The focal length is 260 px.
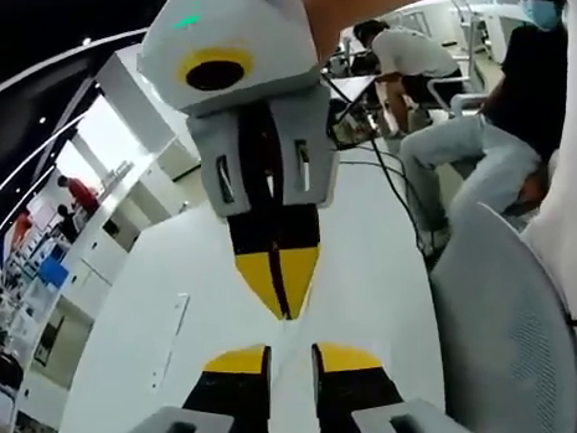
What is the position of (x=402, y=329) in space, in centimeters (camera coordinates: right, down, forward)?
(17.4, 17.0, 34.6)

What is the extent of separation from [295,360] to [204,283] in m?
0.364

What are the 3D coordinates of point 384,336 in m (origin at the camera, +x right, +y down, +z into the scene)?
(0.146, 0.183, 0.353)

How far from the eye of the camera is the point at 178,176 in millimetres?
4297

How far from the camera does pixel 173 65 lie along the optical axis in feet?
0.254

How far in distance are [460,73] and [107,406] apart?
2.431m

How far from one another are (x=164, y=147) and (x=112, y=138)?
215.0cm

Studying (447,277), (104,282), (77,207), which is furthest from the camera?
(77,207)

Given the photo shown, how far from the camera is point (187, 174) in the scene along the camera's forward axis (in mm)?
4233

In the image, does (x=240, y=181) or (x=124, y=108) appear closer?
(x=240, y=181)

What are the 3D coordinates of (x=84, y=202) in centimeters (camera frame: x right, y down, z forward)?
(-338.1, -25.2, 341.2)

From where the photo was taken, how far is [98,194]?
4.035 m

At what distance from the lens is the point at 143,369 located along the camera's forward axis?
0.524 m

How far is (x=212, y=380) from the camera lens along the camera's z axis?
74 millimetres

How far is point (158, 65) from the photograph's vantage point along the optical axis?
0.252 ft

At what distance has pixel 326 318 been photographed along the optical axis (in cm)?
42.8

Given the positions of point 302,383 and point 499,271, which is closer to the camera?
point 499,271

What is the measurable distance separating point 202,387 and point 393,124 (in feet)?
8.487

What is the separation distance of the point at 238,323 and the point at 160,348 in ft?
0.834

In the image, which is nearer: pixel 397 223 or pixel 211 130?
pixel 211 130

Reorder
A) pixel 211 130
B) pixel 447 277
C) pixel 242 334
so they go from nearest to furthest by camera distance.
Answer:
pixel 211 130, pixel 447 277, pixel 242 334

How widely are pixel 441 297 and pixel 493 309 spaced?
0.124 meters

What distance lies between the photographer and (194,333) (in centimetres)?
54.4
